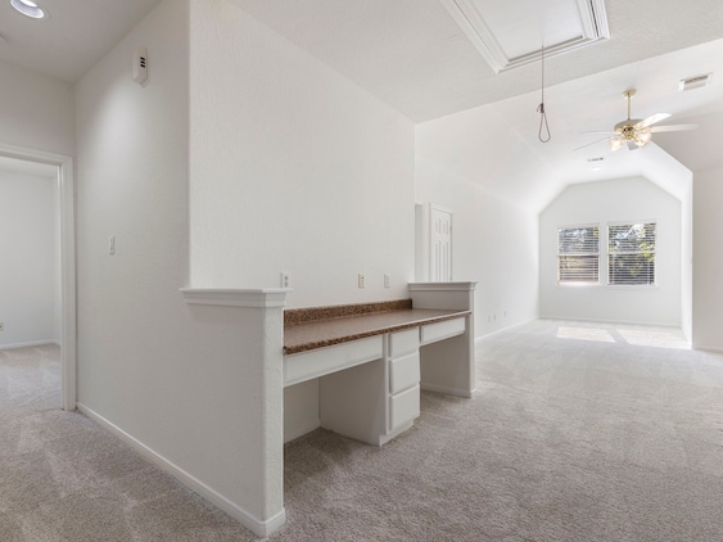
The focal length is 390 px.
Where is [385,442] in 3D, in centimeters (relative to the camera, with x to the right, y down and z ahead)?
(15, 108, 248)

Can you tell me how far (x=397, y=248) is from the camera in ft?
12.0

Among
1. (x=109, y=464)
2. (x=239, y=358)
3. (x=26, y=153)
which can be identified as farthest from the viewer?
(x=26, y=153)

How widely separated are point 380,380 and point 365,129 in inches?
80.9

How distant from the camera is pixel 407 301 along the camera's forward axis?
3751 millimetres

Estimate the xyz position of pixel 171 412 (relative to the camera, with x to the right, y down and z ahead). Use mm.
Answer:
(-1030, 767, 2058)

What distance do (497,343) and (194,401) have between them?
5112 millimetres

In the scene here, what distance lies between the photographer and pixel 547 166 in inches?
287

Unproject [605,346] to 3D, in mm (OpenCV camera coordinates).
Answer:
(3597, 1111, 5953)

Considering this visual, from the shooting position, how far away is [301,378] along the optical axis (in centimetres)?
179

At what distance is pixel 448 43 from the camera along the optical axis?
2.60m

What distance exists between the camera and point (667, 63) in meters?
3.73

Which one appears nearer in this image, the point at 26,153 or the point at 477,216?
the point at 26,153

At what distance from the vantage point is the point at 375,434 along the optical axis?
8.03ft

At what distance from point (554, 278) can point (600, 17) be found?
8138 millimetres

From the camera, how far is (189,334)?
193 centimetres

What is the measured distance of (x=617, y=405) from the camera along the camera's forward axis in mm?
3303

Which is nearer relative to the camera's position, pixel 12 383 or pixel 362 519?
pixel 362 519

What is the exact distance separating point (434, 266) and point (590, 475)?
3460 millimetres

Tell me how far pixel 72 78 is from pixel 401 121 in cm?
271

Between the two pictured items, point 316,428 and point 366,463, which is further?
point 316,428

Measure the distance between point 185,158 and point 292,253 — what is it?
871mm

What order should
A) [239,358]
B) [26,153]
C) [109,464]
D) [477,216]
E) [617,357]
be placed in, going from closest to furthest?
[239,358]
[109,464]
[26,153]
[617,357]
[477,216]
